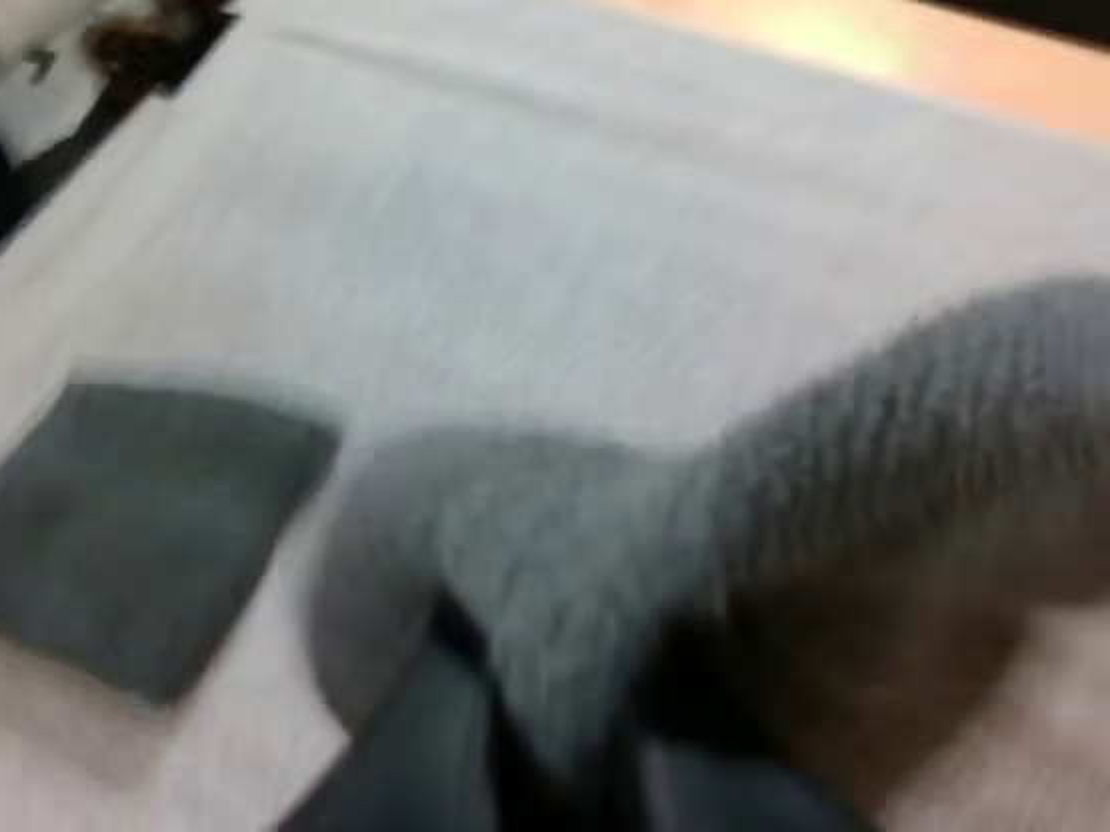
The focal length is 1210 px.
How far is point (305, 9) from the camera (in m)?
0.639
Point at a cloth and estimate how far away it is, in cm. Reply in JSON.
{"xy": [117, 547], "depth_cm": 48.0}
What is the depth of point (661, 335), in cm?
50.9
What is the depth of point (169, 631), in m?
0.461
